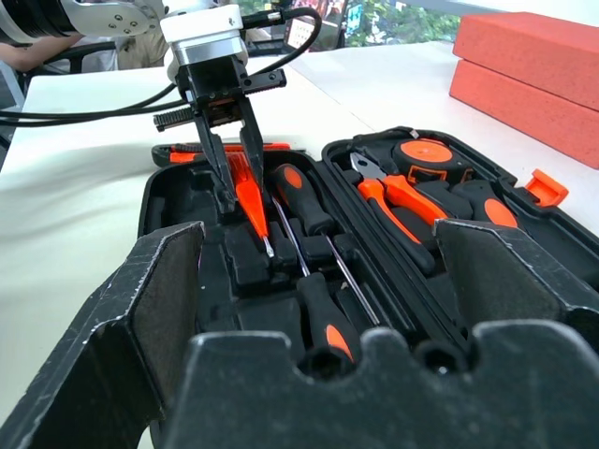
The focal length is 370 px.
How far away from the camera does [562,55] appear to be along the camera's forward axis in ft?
1.260

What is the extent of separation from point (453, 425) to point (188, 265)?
6.4cm

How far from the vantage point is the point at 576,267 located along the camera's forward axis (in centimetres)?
24.4

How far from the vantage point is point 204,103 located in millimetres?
270

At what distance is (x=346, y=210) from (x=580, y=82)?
0.303 meters

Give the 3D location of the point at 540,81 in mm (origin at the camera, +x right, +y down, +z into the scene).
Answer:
(273, -157, 408)

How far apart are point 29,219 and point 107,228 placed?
6.5 centimetres

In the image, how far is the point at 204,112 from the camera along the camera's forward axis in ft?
0.914

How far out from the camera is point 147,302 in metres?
0.063

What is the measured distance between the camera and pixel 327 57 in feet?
2.309

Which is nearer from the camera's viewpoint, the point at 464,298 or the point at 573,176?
the point at 464,298

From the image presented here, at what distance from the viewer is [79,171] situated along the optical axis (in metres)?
0.350

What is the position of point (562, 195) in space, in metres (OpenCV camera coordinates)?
(0.202, -0.021, 0.278)

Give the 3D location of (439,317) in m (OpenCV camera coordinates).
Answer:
(0.079, 0.051, 0.201)

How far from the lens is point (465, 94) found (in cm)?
50.9

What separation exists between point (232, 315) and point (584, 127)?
1.370 ft

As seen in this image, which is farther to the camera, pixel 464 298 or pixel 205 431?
pixel 464 298

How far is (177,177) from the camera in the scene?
30.3cm

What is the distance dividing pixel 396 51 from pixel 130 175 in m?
0.653

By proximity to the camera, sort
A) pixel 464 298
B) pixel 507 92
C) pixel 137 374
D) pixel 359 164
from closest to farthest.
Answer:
pixel 137 374 → pixel 464 298 → pixel 359 164 → pixel 507 92

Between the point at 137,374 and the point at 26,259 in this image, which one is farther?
the point at 26,259

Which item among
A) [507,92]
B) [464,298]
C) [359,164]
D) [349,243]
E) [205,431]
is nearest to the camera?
[205,431]

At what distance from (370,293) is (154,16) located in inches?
10.07
